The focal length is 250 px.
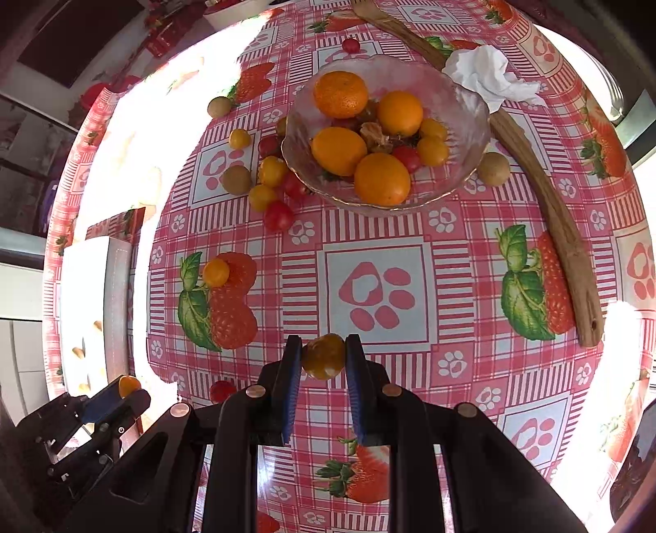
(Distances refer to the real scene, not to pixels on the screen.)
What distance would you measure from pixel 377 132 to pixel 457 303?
0.12 m

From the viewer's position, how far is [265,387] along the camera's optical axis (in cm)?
8.1

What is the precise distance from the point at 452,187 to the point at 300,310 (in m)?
0.12

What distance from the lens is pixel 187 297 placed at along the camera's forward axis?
19.7 centimetres

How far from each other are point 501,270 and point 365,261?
0.09m

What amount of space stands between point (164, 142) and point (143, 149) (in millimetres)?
55

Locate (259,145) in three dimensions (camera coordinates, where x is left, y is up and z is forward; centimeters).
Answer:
(5.0, 10.7, 17.8)

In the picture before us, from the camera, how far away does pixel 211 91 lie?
0.23m

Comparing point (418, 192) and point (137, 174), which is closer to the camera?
point (418, 192)

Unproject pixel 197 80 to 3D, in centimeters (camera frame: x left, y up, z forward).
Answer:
(18.1, 29.0, 24.8)

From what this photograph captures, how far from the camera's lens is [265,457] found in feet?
0.54

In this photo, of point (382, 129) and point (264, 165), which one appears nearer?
point (382, 129)

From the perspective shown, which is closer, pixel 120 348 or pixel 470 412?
pixel 470 412

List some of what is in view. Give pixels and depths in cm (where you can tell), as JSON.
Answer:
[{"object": "crumpled white tissue", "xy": [487, 78]}, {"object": "lone yellow tomato", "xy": [215, 272], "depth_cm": 17.4}, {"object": "darker orange-green tomato", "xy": [323, 356], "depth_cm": 11.2}, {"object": "glass bowl", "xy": [463, 122]}, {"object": "long wooden utensil", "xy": [545, 213]}]

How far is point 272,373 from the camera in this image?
0.299ft

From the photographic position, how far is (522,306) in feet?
0.42

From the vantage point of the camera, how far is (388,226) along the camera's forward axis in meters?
0.16

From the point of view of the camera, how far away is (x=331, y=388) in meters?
0.16
